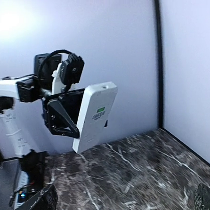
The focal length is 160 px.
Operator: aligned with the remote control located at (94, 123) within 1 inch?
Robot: no
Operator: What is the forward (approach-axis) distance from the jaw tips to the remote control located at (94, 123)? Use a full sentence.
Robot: The approach depth from the fingertips to the remote control located at (94, 123) is about 6.8 inches.
